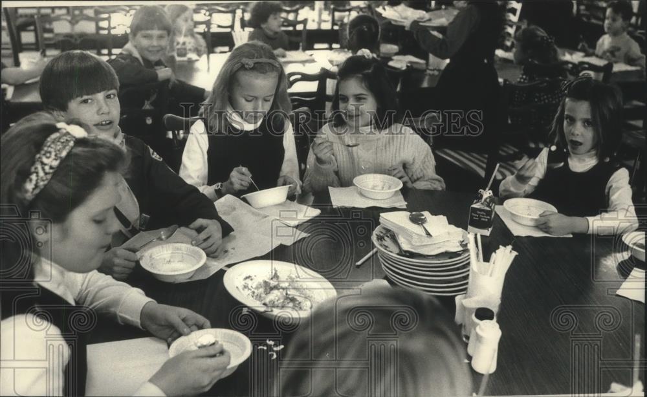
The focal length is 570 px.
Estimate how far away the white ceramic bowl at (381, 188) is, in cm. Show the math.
Edges: (353, 185), (403, 185)
True span parallel to the image plane ≈ 18.4 cm
Span in pixels = 403 − 353 = 50 px
Distance from the camera = focal length × true span ÷ span in pixels = 570 × 18.4 ÷ 50 = 209.8 cm
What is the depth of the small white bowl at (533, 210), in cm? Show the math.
Edges: (504, 201), (557, 212)
True span parallel to the image plane ≈ 18.5 cm
Span in pixels = √((557 − 504)² + (212 − 201)²) = 54 px
Distance from the camera = focal length × true span ÷ span in pixels = 570 × 18.5 ÷ 54 = 195.3 cm
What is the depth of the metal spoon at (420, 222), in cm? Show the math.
Edges: (408, 215), (432, 236)
True span parallel to the image plane ≈ 8.6 cm
Span in pixels = √((432 − 408)² + (236 − 215)²) = 32 px
Distance from the camera = focal length × true span ÷ span in pixels = 570 × 8.6 ÷ 32 = 153.2 cm
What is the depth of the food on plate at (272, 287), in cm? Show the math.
Edges: (240, 287), (306, 290)
True span parallel to the image plane ≈ 16.6 cm
Span in pixels = √((306 − 240)² + (290 − 287)²) = 66 px
Distance from the camera = focal length × true span ÷ span in pixels = 570 × 16.6 ÷ 66 = 143.4 cm
